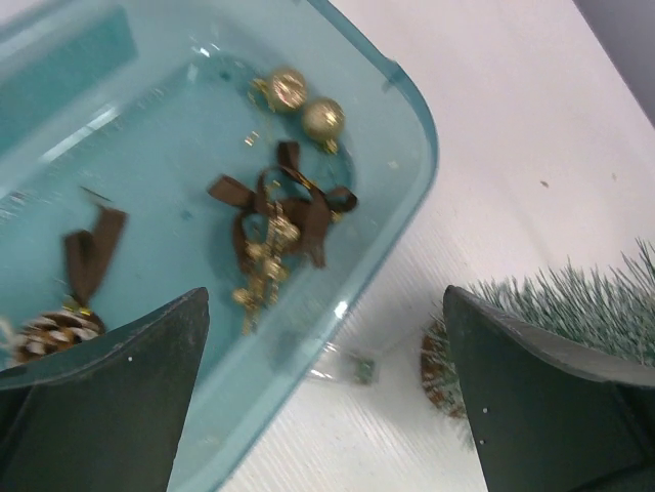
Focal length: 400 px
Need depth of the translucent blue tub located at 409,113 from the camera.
Approximately 12.7 inches

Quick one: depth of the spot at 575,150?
Approximately 20.2 inches

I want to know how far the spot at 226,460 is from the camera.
Approximately 8.4 inches

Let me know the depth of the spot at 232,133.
Approximately 13.4 inches

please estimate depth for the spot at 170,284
Approximately 11.6 inches

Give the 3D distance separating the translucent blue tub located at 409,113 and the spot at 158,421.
Approximately 11.4 inches

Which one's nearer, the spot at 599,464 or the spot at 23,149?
The spot at 599,464

